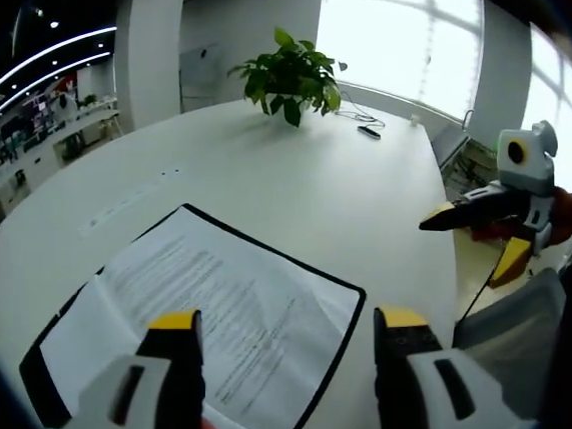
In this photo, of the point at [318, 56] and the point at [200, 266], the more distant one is the point at [318, 56].
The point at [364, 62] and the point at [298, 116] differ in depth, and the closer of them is the point at [298, 116].
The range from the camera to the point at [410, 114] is 171.6 cm.
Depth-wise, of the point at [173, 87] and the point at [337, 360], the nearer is the point at [337, 360].
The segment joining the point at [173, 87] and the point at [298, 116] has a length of 255.1 cm.
